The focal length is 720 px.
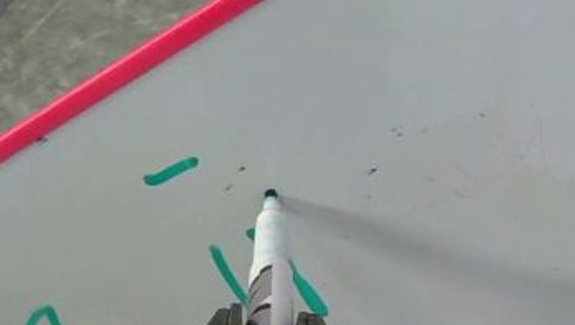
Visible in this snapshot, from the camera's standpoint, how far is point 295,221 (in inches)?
7.51

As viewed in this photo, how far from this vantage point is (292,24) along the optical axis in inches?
6.61

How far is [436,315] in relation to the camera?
0.662 feet

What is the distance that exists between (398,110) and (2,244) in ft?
0.377

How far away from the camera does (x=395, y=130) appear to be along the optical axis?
17.8 centimetres

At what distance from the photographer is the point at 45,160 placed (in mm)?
187

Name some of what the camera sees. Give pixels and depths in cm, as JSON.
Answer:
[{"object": "marker", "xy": [264, 277], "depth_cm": 15.0}]

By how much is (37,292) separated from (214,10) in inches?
3.91

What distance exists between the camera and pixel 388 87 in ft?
0.568

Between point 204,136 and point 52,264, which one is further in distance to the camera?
point 52,264

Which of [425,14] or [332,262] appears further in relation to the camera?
[332,262]

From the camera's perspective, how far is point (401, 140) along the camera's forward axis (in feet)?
0.587

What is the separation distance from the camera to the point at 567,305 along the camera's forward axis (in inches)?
7.75

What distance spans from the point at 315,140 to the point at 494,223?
0.172 feet

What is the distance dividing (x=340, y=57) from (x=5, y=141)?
8.8cm

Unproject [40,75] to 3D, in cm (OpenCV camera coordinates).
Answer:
(-22.3, -7.7, 66.6)

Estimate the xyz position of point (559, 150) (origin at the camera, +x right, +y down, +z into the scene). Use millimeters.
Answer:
(67, -3, 177)
